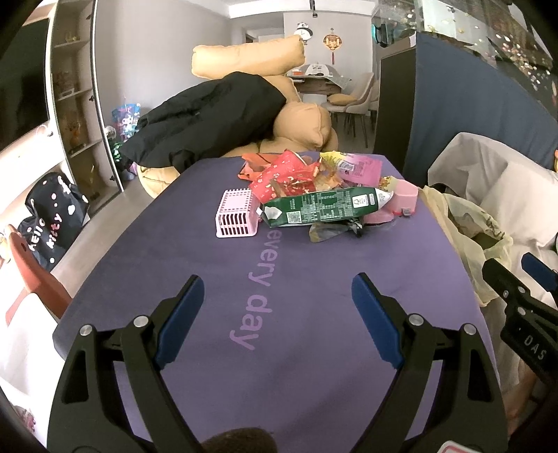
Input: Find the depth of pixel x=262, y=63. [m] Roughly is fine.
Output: 0.90 m
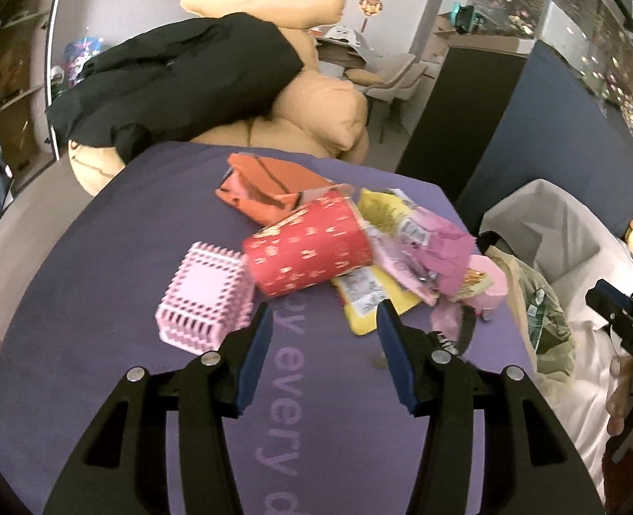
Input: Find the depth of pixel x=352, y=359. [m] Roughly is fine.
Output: 0.18 m
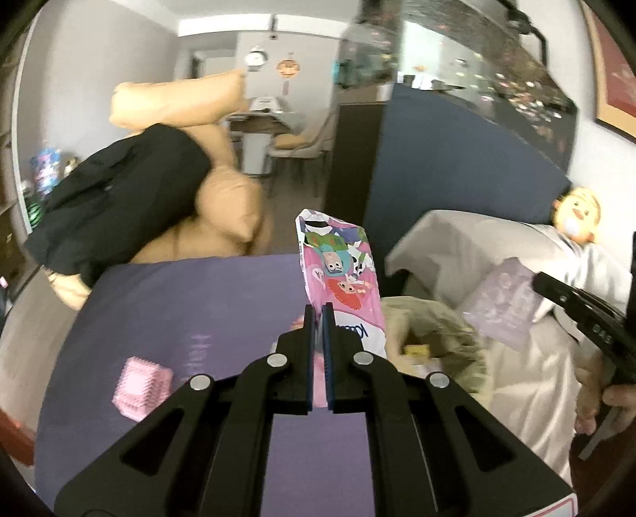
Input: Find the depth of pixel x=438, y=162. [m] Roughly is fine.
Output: 0.49 m
